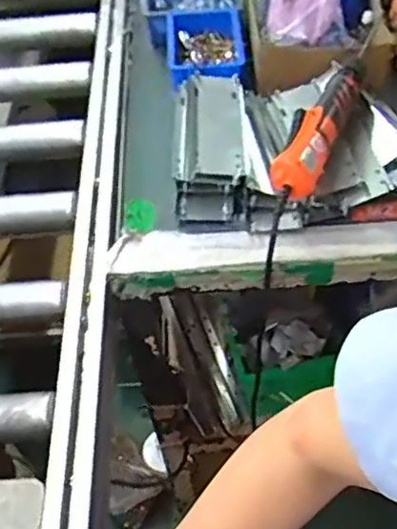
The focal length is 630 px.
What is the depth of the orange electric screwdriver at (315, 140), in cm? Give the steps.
Edges: (349, 63), (283, 195)
Real span across the line of sight ≈ 16.2 cm
Span in pixels = √((349 − 283)² + (195 − 63)²) = 148 px
Depth = focal length × real span ÷ span in pixels = 630 × 16.2 ÷ 148 = 69.0 cm
